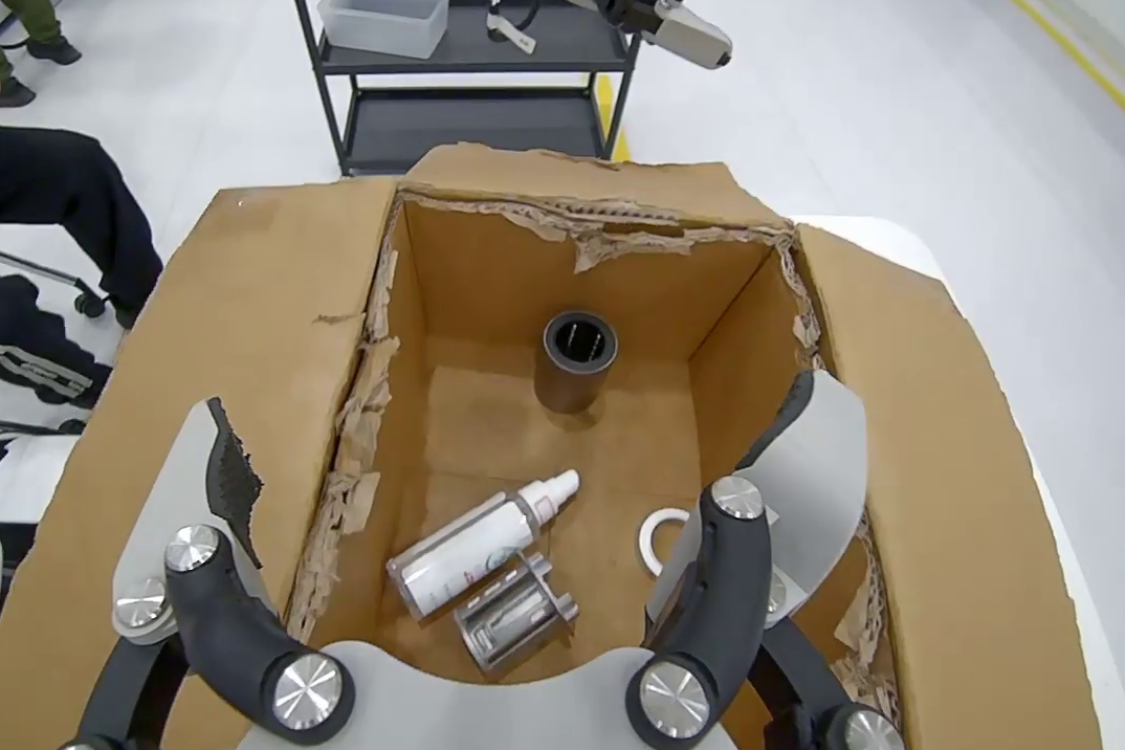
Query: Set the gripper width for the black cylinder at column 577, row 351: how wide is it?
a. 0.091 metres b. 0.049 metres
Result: b. 0.049 metres
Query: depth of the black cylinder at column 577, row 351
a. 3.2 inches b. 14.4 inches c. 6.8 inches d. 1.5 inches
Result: b. 14.4 inches
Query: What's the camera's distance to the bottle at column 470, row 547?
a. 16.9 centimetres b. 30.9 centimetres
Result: b. 30.9 centimetres
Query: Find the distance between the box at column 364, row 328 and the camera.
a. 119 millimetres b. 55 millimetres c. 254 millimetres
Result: c. 254 millimetres
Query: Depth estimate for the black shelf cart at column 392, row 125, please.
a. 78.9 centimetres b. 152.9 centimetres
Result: b. 152.9 centimetres
